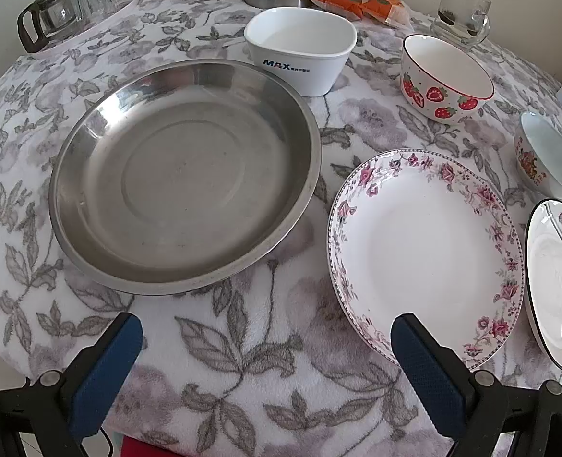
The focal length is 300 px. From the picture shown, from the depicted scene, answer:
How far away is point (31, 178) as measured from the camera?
237mm

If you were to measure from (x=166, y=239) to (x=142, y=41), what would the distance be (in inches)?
13.19

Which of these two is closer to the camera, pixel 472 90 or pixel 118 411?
pixel 118 411

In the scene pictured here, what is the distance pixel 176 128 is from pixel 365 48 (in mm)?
271

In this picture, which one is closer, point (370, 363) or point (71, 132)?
point (370, 363)

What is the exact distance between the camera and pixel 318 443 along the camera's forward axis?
0.521 ft

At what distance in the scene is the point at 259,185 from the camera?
0.239m

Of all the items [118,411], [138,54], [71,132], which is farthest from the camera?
[138,54]

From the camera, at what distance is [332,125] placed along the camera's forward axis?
0.882ft

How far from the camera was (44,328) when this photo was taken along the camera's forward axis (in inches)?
7.02

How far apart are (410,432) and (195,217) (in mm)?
235

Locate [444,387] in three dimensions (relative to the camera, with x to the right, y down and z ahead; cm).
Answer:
(4.7, 4.5, 6.6)

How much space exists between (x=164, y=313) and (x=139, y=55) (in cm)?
34.5

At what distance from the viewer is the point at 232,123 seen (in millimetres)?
265

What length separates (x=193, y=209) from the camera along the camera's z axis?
0.228 meters

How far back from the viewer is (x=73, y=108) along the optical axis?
0.279 meters

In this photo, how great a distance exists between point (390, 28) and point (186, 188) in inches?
15.50

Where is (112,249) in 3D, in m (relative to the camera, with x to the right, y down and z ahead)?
(-0.136, 0.017, 0.211)

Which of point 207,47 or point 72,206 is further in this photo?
point 207,47

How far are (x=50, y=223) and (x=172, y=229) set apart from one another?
0.439 ft

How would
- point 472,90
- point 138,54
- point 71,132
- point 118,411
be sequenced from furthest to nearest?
point 138,54 → point 472,90 → point 71,132 → point 118,411

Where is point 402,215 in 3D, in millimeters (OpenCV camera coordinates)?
(100, -11, 228)

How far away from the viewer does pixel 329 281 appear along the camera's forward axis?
208mm
